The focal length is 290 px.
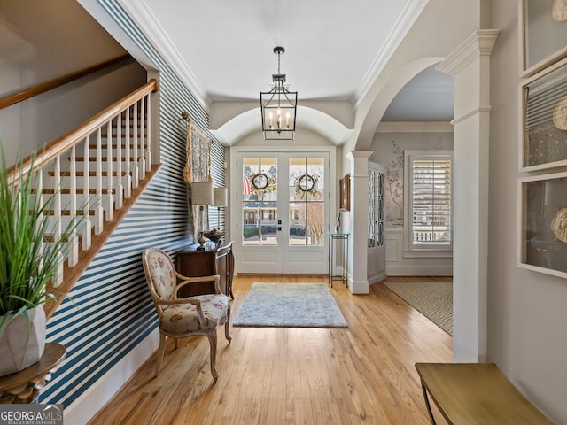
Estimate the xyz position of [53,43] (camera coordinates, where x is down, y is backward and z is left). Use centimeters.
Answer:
(-158, -274, 215)

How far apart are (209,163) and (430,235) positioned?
4.04 metres

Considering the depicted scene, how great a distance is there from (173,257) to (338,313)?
6.47ft

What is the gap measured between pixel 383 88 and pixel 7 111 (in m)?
3.33

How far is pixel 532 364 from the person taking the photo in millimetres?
1273

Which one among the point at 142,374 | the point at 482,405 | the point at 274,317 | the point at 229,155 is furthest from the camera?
the point at 229,155

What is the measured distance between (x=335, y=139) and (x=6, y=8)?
4.13 m

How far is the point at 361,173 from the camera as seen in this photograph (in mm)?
4277

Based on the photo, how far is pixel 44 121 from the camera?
8.81ft

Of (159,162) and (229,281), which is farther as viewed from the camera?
(229,281)

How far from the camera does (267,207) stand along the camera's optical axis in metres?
5.39

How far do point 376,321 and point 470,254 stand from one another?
1.91 m

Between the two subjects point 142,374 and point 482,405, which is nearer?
point 482,405

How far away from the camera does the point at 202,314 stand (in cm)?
214

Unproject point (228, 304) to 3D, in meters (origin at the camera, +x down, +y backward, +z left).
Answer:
(0.81, -2.58, 0.49)

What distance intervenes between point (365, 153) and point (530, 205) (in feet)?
10.2

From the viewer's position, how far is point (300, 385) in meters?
2.06

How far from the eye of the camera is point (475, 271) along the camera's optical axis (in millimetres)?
1552

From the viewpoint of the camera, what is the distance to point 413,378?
2.16m

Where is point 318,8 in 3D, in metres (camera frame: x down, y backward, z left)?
(-1.59, -2.28, -0.27)

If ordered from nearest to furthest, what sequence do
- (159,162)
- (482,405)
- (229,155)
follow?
(482,405) < (159,162) < (229,155)

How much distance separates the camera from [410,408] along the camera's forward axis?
6.00 feet
